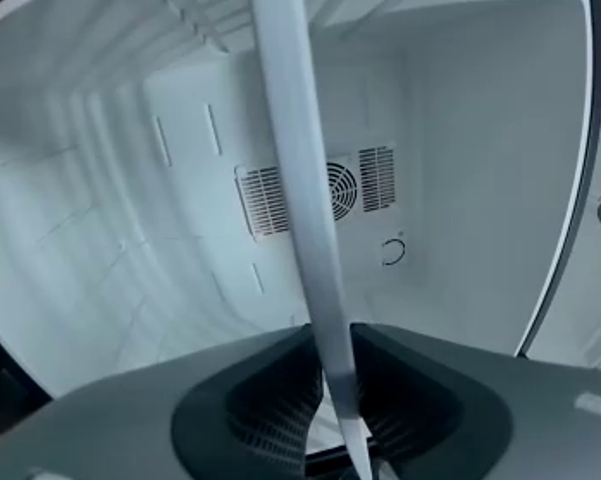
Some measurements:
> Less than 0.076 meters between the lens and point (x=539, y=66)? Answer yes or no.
No.
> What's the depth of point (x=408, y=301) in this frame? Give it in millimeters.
353 millimeters.
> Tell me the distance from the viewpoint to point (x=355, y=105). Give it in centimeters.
26.5 centimeters.
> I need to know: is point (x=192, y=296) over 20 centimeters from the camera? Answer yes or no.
Yes.
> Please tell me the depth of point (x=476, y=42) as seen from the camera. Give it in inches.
5.8 inches.
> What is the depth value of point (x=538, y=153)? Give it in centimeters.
14.3 centimeters.
